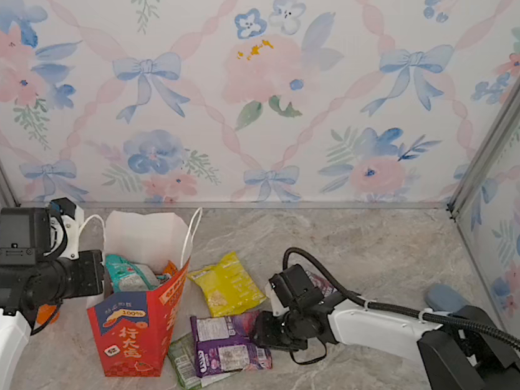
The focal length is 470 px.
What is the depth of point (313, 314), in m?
0.728
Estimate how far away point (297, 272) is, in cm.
79.1
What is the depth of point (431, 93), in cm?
103.0
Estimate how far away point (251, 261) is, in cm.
111.8
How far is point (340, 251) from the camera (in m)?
1.140
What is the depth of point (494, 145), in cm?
108.5
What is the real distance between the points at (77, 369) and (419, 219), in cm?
91.6
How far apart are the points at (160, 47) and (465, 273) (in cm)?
85.9
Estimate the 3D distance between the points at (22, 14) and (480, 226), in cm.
115.8
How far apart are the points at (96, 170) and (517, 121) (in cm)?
98.4
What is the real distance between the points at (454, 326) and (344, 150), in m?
0.681
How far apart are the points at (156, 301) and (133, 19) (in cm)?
55.5
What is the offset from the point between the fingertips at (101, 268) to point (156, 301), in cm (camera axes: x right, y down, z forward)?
9.3, 5.4, -1.5
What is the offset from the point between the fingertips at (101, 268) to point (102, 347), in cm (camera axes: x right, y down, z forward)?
-1.0, 14.1, 4.8
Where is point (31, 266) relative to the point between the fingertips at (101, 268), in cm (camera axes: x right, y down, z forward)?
-3.7, -1.0, -21.4
